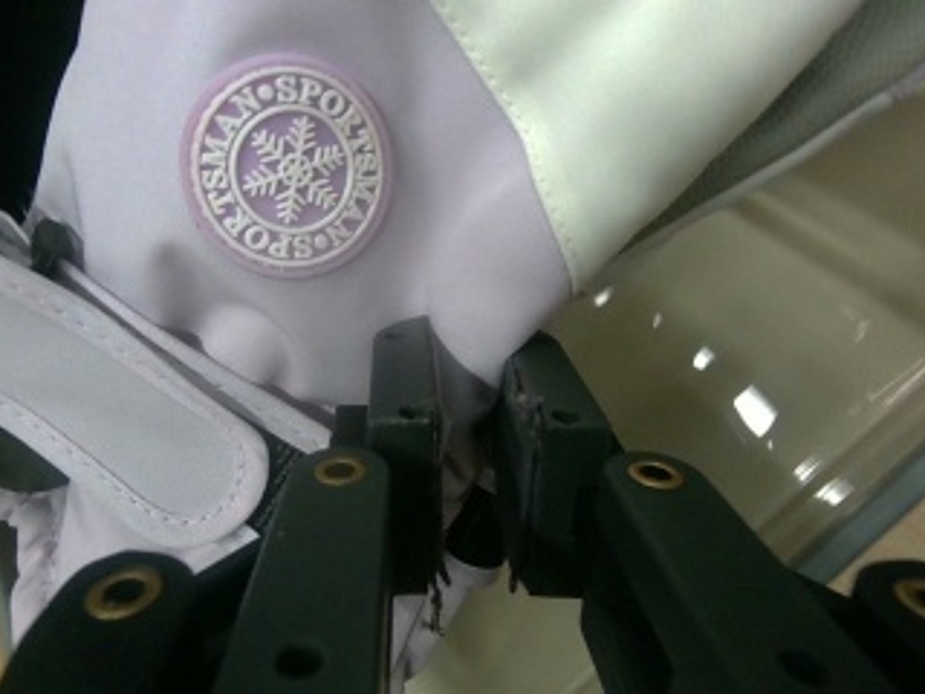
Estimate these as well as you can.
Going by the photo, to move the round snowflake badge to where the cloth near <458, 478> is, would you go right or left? right
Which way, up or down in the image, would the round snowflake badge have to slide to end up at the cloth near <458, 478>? down
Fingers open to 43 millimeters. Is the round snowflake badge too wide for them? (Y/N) N
